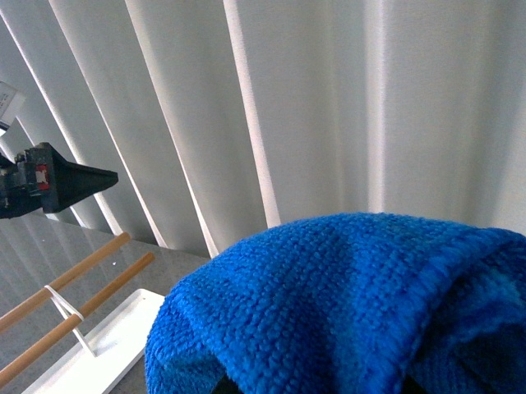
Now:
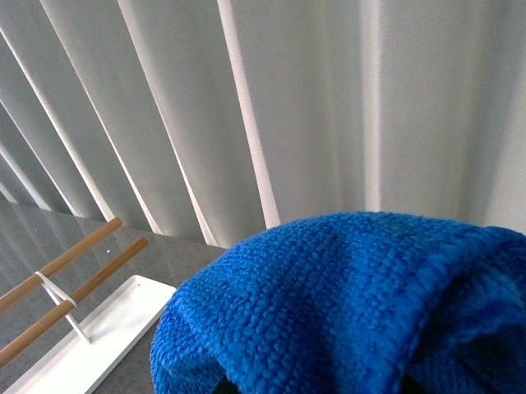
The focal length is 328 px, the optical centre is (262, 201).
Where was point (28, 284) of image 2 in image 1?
[38, 297]
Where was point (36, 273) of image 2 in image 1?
[46, 287]
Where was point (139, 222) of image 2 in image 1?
[145, 234]
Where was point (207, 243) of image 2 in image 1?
[211, 256]
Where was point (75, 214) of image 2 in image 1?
[82, 225]
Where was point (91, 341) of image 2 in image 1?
[96, 354]
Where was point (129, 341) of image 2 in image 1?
[133, 356]
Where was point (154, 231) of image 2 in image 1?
[160, 244]
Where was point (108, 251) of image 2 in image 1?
[114, 264]
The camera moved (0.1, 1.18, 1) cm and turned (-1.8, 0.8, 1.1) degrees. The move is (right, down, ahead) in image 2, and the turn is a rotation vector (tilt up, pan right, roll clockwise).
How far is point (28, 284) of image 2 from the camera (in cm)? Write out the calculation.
Same point in image 1: (38, 297)
Lens distortion: small
Without the rotation = (38, 297) rotated by (1.8, -0.8, -1.1) degrees = (35, 291)
Parallax in x = 35 - 28 = 7 px, too small to triangulate
Estimated depth ≈ 38.5 cm
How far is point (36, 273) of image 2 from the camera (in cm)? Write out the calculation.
Same point in image 1: (46, 287)
Lens distortion: small
Without the rotation = (46, 287) rotated by (1.8, -0.8, -1.1) degrees = (43, 281)
Parallax in y = 281 - 273 = 8 px, too small to triangulate
Estimated depth ≈ 39.5 cm
